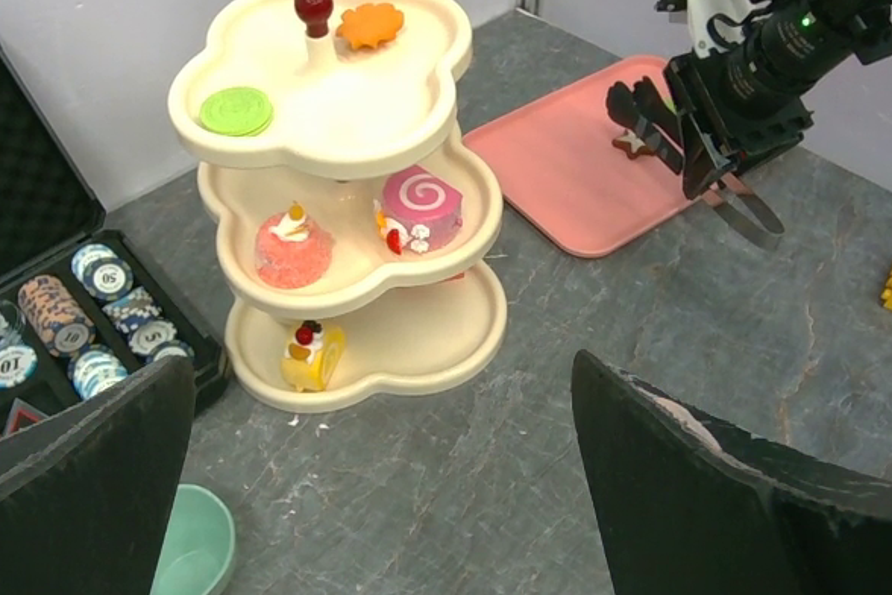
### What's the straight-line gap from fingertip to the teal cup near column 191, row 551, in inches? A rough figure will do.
15 in.

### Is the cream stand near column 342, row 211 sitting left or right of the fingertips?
Left.

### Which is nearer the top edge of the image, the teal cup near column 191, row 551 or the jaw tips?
The jaw tips.

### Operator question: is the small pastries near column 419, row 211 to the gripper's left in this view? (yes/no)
No.

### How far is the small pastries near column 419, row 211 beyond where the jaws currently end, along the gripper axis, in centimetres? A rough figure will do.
25 cm.

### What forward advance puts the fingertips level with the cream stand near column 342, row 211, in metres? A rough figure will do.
0.27 m.

